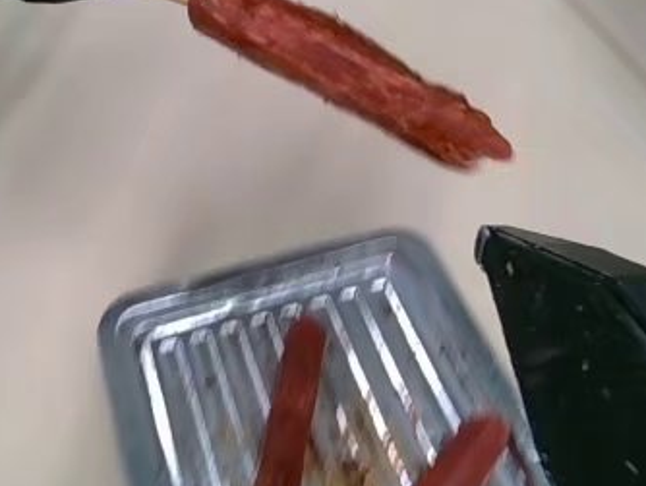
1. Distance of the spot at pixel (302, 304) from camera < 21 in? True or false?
True.
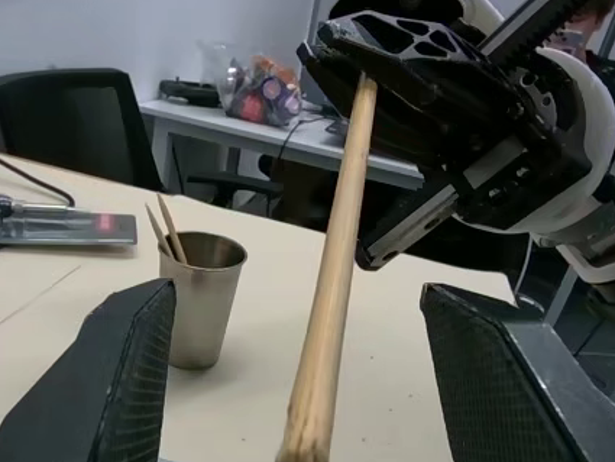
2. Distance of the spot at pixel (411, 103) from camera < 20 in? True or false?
True.
